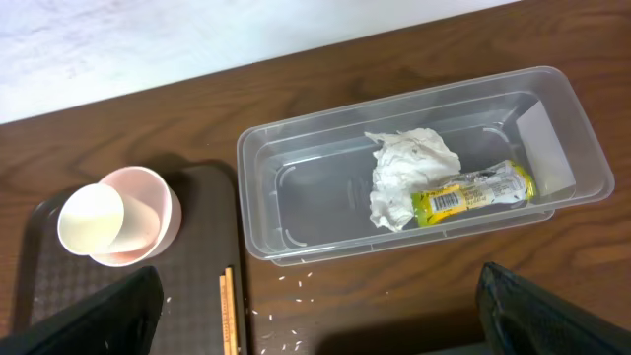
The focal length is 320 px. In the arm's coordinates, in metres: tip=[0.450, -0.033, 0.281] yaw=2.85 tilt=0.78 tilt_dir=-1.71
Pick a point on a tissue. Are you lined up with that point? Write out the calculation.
Tissue: at (409, 169)
Going straight down, the gripper lands at: (351, 289)
Gap right in the picture ≈ 0.071 m
Gap up in the picture ≈ 0.130 m
Picture right, in the arm's axes = (cos(yaw), sin(yaw)) = (cos(2.85), sin(2.85)) = (-0.958, 0.287)
Picture up, in the arm's axes = (-sin(yaw), cos(yaw)) = (-0.287, -0.958)
Move = gap right × picture right + gap up × picture up = 0.071 × (-0.958, 0.287) + 0.130 × (-0.287, -0.958) = (-0.105, -0.104) m
Goal = tip + move = (0.450, -0.033) + (-0.105, -0.104) = (0.345, -0.137) m
Distance to move = √((-0.105)² + (-0.104)²) = 0.148 m
Lined up (within 0.02 m)? 0.148 ≥ 0.02, so no
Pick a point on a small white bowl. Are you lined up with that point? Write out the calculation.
Small white bowl: at (119, 217)
Going straight down, the gripper lands at: (351, 289)
Gap right in the picture ≈ -0.235 m
Gap up in the picture ≈ 0.069 m
Picture right, in the arm's axes = (cos(yaw), sin(yaw)) = (cos(2.85), sin(2.85)) = (-0.958, 0.287)
Picture up, in the arm's axes = (-sin(yaw), cos(yaw)) = (-0.287, -0.958)
Move = gap right × picture right + gap up × picture up = -0.235 × (-0.958, 0.287) + 0.069 × (-0.287, -0.958) = (0.205, -0.134) m
Goal = tip + move = (0.450, -0.033) + (0.205, -0.134) = (0.655, -0.167) m
Distance to move = √(0.205² + (-0.134)²) = 0.245 m
Lined up (within 0.02 m)? 0.245 ≥ 0.02, so no
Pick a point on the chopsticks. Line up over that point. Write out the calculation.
Chopsticks: at (229, 316)
Going straight down, the gripper lands at: (351, 289)
Gap right in the picture ≈ -0.141 m
Gap up in the picture ≈ -0.030 m
Picture right, in the arm's axes = (cos(yaw), sin(yaw)) = (cos(2.85), sin(2.85)) = (-0.958, 0.287)
Picture up, in the arm's axes = (-sin(yaw), cos(yaw)) = (-0.287, -0.958)
Move = gap right × picture right + gap up × picture up = -0.141 × (-0.958, 0.287) + (-0.030) × (-0.287, -0.958) = (0.144, -0.012) m
Goal = tip + move = (0.450, -0.033) + (0.144, -0.012) = (0.594, -0.045) m
Distance to move = √(0.144² + (-0.012)²) = 0.144 m
Lined up already (within 0.02 m)? 0.144 ≥ 0.02, so no
